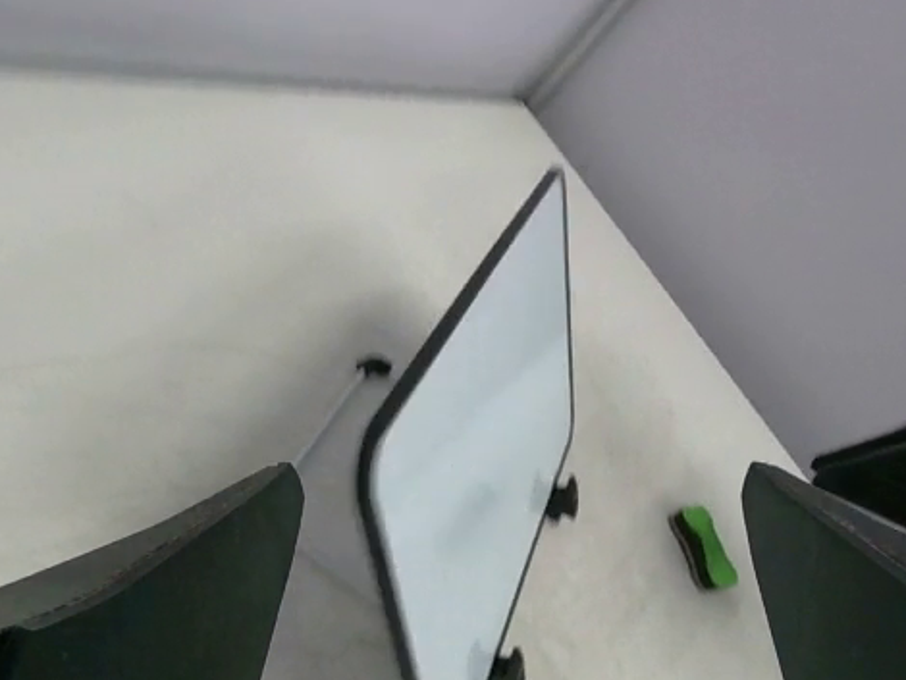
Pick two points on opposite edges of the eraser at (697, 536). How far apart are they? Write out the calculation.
Physical span ~ 7.1 cm
Endpoints: (684, 507), (720, 588)
Apparent span = sqrt((720 - 684)**2 + (588 - 507)**2) = 89 px
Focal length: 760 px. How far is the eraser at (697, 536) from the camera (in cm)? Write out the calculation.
Distance = focal length * physical span / apparent span = 760 * 7.1 / 89 = 60.6 cm
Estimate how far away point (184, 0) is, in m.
0.515
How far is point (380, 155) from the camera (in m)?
0.654
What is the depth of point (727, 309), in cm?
92.8
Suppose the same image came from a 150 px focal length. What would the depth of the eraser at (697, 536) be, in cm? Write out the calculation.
Distance = focal length * physical span / apparent span = 150 * 7.1 / 89 = 12.0 cm
